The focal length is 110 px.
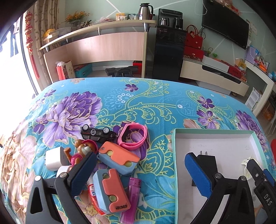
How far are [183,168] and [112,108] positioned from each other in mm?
210

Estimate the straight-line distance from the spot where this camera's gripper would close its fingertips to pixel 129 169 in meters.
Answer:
0.047

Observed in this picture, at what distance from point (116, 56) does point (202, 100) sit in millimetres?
1288

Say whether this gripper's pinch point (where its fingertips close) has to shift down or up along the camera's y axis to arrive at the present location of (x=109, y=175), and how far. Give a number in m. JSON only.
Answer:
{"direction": "down", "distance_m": 0.045}

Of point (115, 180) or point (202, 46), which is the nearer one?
point (115, 180)

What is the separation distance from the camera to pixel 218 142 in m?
0.196

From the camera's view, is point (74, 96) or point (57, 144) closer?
point (57, 144)

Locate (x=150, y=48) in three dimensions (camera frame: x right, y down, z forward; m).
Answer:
(0.144, -0.953, 1.150)

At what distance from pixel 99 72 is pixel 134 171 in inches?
64.80

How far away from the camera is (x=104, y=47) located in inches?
41.99

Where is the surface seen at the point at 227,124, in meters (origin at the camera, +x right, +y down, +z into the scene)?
(0.261, 0.009, 0.235)

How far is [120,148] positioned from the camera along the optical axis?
0.173 m

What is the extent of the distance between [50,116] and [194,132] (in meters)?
0.383

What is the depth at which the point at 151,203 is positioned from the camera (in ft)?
0.411

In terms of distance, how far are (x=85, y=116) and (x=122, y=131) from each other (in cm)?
12.0

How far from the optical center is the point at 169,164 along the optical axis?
0.568 ft

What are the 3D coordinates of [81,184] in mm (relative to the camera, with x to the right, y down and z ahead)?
(-50, 54, 69)

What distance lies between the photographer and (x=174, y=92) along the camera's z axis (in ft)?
1.026

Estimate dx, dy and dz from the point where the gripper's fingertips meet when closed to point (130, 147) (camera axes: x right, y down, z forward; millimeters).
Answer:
(-17, 11, 52)

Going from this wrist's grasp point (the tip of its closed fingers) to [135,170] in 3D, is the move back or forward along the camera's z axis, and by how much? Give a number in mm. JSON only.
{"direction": "forward", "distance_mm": 36}

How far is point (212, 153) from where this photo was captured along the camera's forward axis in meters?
0.179

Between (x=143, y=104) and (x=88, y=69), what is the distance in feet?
5.141

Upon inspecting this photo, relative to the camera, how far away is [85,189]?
13.2 cm

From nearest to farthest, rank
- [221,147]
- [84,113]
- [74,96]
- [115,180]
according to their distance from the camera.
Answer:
[115,180]
[221,147]
[84,113]
[74,96]

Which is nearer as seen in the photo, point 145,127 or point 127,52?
point 145,127

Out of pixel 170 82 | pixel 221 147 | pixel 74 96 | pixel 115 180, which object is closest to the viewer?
pixel 115 180

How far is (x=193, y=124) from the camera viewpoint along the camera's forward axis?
0.772 ft
